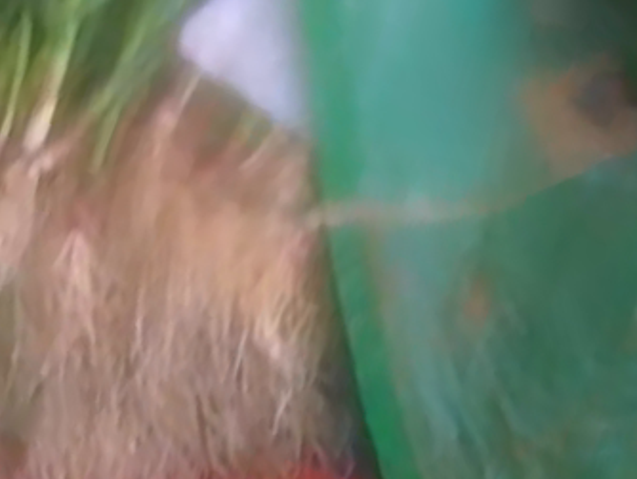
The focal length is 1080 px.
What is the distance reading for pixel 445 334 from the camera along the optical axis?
585 mm

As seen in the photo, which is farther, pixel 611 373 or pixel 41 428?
pixel 41 428

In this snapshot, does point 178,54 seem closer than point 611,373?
No

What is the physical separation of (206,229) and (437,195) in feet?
0.451

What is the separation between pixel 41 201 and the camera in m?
0.590

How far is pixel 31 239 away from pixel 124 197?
0.054 metres

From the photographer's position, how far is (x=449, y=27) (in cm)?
68.7

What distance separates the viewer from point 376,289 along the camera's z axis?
1.958 feet

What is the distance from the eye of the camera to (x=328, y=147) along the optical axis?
2.051ft

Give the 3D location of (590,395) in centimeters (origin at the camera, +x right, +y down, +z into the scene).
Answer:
(13.8, 7.9, 54.0)

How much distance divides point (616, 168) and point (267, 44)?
218 mm

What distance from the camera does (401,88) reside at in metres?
0.655

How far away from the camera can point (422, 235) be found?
0.616 m

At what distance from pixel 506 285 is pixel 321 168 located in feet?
0.409

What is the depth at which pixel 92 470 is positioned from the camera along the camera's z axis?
622 mm

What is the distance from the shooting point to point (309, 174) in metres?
0.618

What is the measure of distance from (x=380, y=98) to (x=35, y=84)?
0.199m

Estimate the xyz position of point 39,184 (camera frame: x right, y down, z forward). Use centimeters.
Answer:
(-14.8, -3.0, 59.3)

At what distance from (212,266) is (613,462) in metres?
0.231

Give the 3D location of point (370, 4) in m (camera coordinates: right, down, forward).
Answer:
(0.033, -0.147, 0.669)
